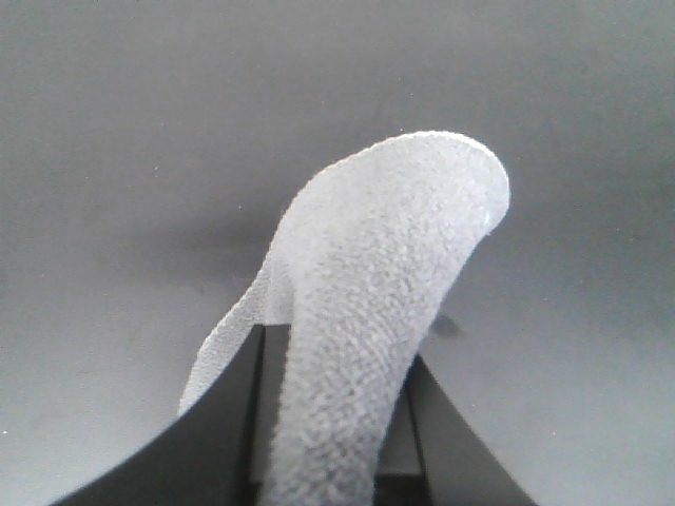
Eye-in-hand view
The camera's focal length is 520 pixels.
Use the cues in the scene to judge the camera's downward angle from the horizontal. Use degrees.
roughly 76 deg
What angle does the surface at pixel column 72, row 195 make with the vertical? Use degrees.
roughly 90 deg
